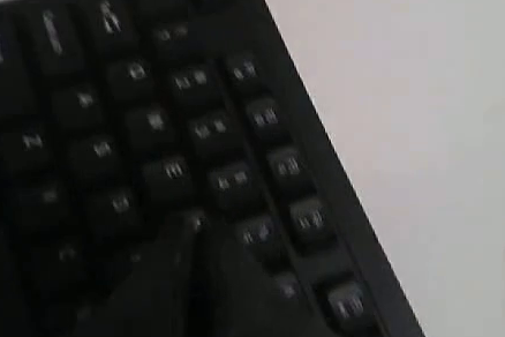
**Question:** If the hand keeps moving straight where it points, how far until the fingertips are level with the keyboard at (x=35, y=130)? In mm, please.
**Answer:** About 65 mm

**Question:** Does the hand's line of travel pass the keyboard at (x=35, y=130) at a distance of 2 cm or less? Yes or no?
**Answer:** No

